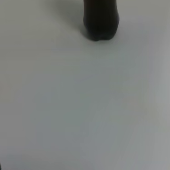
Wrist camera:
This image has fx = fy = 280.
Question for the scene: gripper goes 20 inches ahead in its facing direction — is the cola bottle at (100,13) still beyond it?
No

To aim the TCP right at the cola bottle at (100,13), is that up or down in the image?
Up

